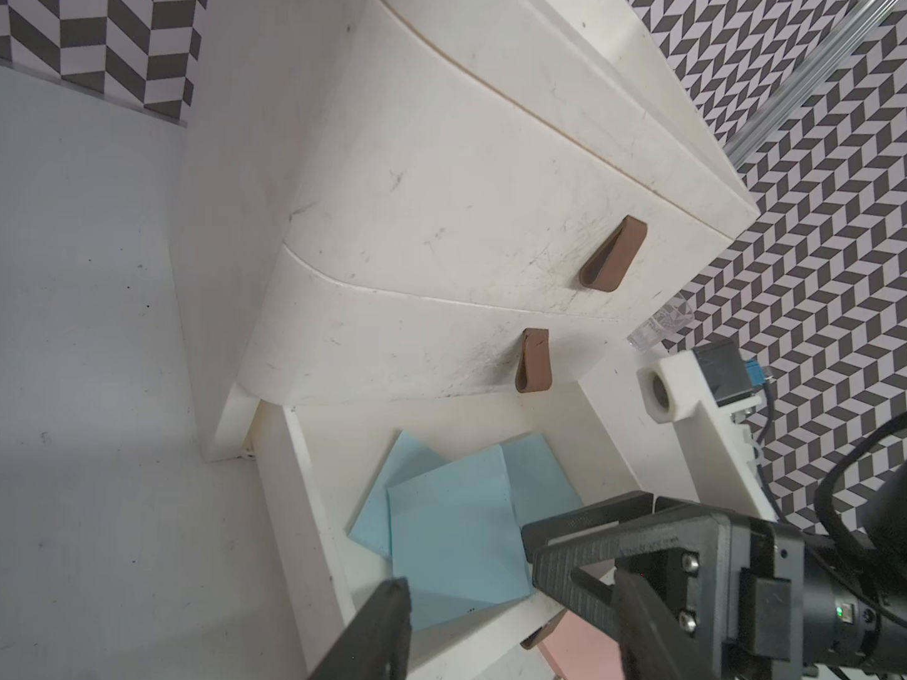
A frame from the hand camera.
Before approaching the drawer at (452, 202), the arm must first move 14 mm to the left and 65 mm up.
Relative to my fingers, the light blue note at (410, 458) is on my left.
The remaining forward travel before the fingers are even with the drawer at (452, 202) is 87 mm.
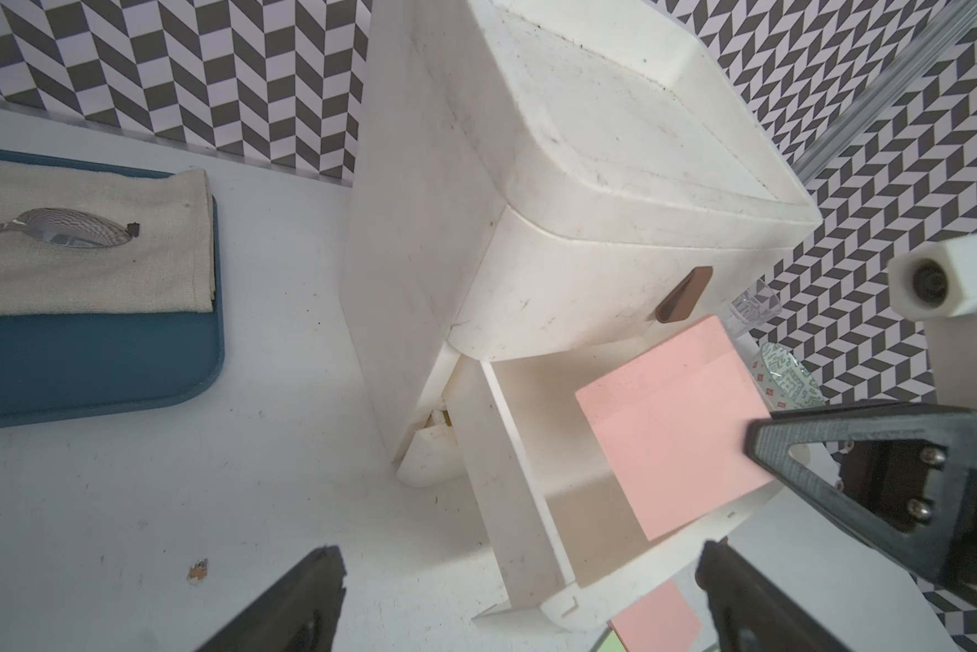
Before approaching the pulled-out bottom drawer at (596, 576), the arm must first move 42 mm to the right and 81 mm down.
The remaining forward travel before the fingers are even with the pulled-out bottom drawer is 47 mm.
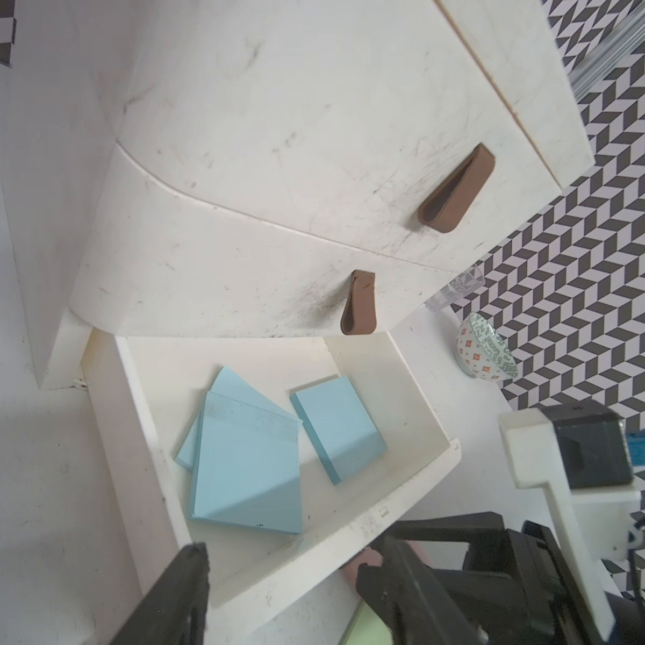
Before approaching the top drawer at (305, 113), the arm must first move 7 mm to the right and 98 mm up.
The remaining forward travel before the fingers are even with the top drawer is 63 mm.
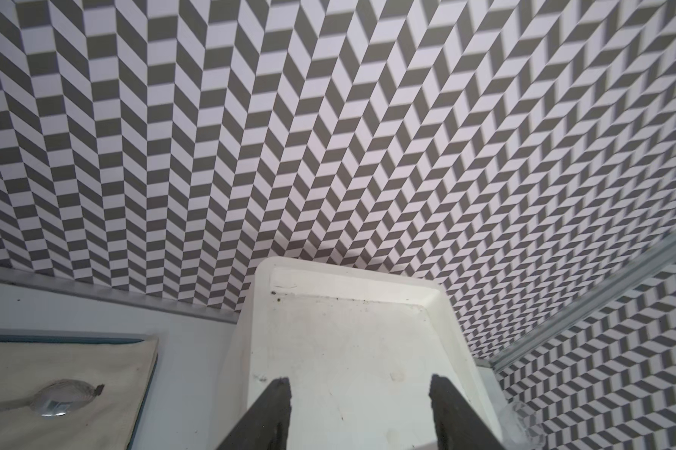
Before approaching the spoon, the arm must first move 351 mm to the left and 218 mm down.
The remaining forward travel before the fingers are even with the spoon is 137 mm.
